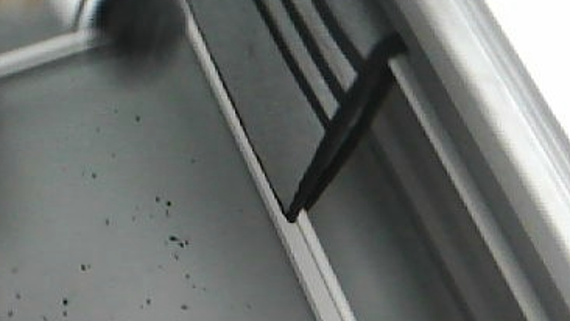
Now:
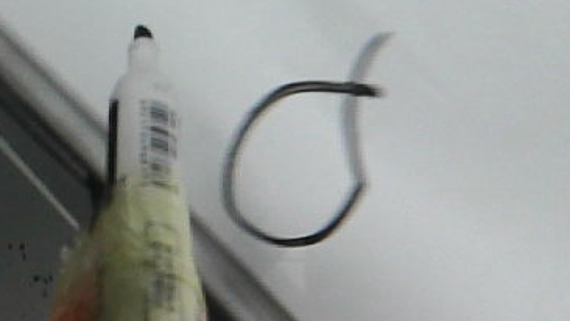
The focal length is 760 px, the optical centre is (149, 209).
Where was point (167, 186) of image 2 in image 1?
out of view
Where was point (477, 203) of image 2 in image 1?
out of view
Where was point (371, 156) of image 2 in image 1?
out of view
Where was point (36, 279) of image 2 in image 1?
[172, 239]
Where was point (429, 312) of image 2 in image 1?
out of view
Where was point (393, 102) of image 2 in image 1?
out of view
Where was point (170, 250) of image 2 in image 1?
moved
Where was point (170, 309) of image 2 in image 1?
moved
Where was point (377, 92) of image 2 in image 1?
out of view
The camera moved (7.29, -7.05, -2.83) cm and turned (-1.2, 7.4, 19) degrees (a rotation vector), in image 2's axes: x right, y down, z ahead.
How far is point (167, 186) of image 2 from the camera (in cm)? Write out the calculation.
Same point in image 1: out of view, so can't triangulate
Estimated depth ≈ 13.1 cm
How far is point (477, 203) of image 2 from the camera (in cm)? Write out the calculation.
Same point in image 1: out of view, so can't triangulate
Estimated depth ≈ 21.6 cm
